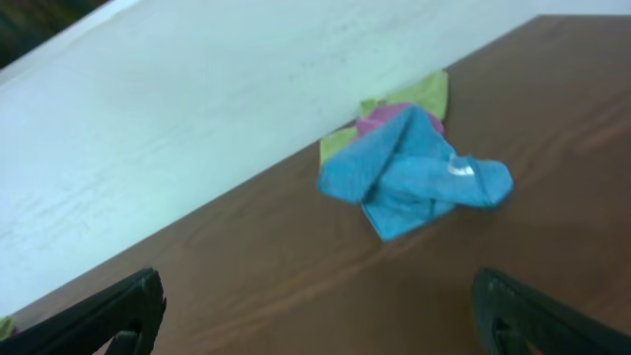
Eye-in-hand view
- Question for the scene: gripper goes 10 cm ahead in its facing direction — is the cloth at [397, 173] still beyond it?
- yes
- Looking at the gripper, is the cloth at [397, 173] off to its left or its right? Answer in a sentence.
- From the hand's current position, the cloth at [397, 173] is to the right.
